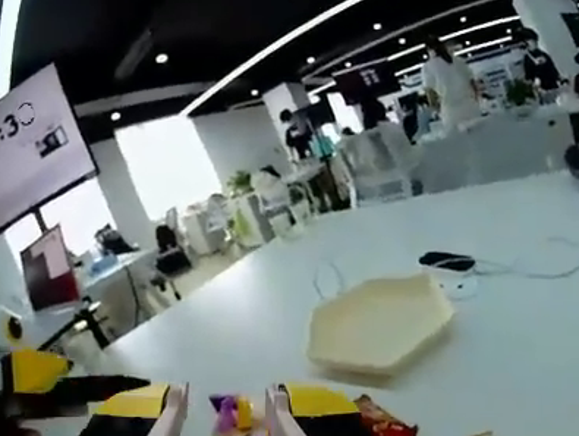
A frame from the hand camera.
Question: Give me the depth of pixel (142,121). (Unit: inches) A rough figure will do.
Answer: approx. 198 inches

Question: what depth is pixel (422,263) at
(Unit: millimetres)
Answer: approx. 536 millimetres

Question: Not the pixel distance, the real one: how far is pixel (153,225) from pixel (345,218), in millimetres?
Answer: approx. 4569 millimetres

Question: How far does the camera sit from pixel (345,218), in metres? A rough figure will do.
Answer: approx. 1.10 metres

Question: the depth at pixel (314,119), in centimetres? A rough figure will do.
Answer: approx. 404 centimetres

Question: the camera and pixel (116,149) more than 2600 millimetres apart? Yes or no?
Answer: yes

